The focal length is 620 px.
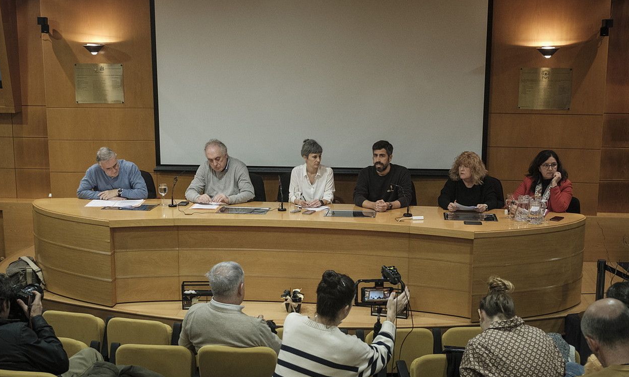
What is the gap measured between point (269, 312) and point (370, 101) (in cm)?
273

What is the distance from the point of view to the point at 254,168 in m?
6.64

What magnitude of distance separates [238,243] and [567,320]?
98.0 inches

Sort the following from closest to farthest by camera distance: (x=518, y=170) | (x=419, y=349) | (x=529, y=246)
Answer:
(x=419, y=349) → (x=529, y=246) → (x=518, y=170)

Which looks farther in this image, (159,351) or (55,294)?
(55,294)

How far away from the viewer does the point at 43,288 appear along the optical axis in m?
5.12

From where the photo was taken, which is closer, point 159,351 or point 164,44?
point 159,351

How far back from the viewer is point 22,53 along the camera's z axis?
683cm

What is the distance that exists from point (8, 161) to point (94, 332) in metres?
4.36

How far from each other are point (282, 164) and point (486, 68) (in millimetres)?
2297

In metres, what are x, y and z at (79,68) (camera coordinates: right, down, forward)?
(-2.48, -1.26, 6.61)

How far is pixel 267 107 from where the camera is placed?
657 centimetres

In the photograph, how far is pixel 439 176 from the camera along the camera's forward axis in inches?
253

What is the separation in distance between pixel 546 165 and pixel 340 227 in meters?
1.76

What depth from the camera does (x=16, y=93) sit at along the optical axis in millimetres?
6860

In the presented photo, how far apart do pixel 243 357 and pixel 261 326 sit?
0.24m

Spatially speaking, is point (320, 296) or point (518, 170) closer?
point (320, 296)

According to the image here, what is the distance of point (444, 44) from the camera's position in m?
6.29

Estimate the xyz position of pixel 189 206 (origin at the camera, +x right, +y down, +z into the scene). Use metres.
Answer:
(-1.03, 0.15, 5.15)

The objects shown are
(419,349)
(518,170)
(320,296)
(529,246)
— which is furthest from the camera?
(518,170)

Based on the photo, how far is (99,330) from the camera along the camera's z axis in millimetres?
3483

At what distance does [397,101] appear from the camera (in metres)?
6.43

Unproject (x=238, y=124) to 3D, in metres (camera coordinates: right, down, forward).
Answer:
(-0.80, -0.68, 6.61)
